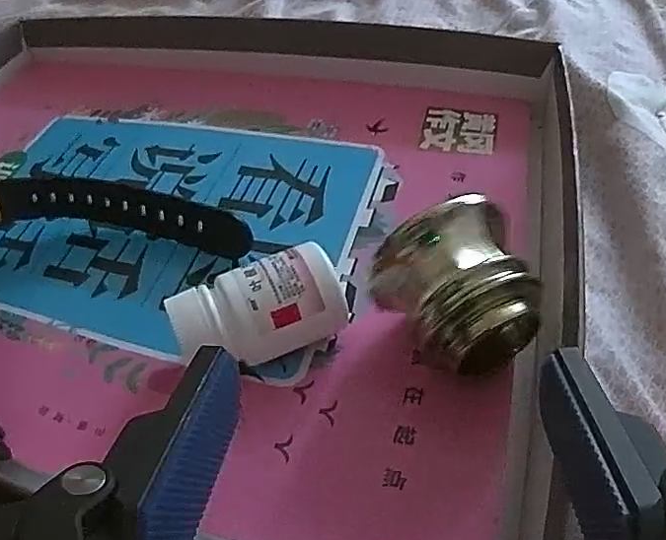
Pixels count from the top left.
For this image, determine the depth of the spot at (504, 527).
13.2 centimetres.
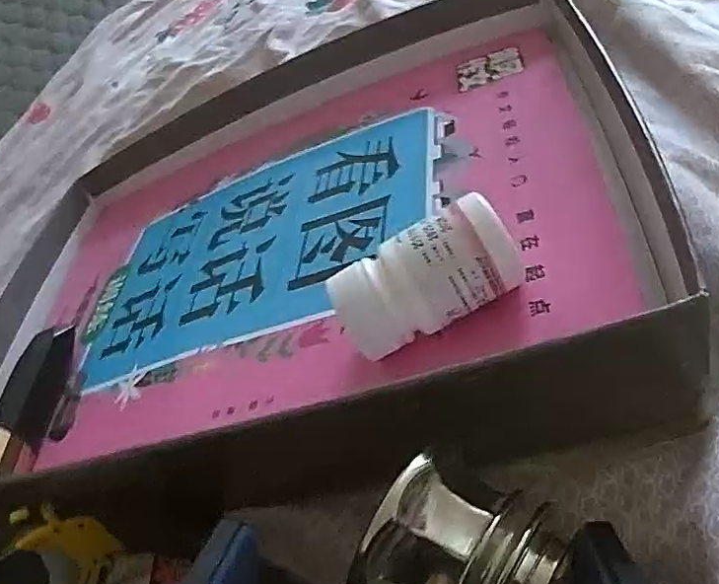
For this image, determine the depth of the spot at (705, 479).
10.3 centimetres.
